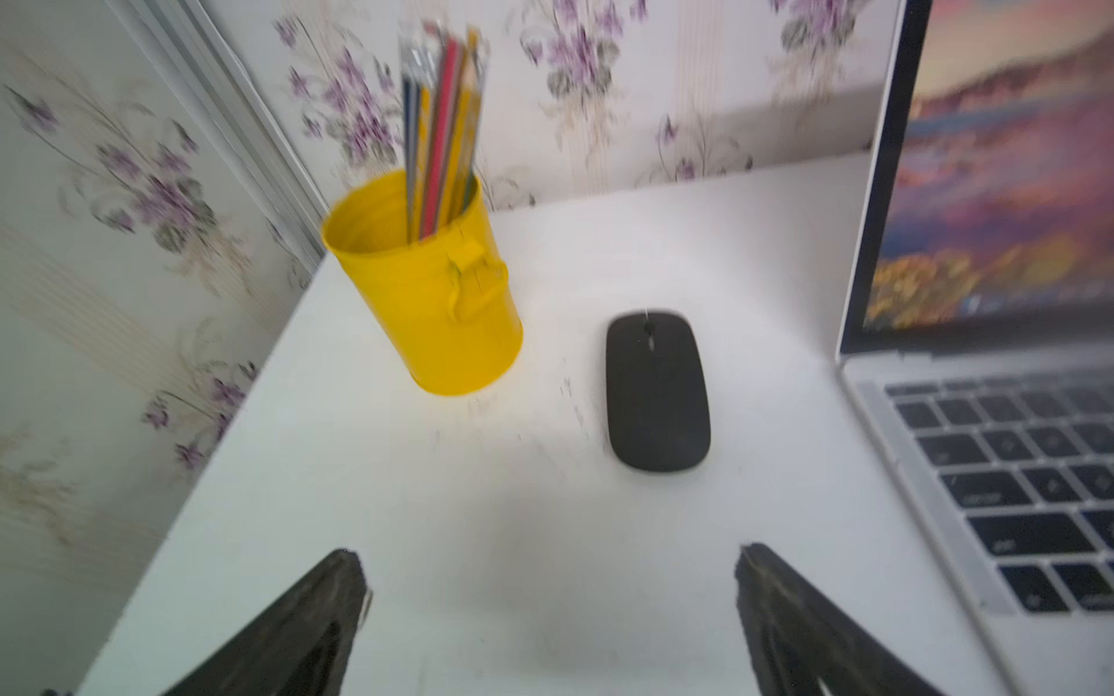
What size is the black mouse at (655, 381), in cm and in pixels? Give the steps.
Actual size ≈ 10.0 cm
Endpoints: (651, 312), (662, 472)
Size in pixels = √((662 − 651)² + (472 − 312)²) = 160 px
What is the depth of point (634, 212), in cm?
37.6
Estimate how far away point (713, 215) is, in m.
0.350
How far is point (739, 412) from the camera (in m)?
0.230
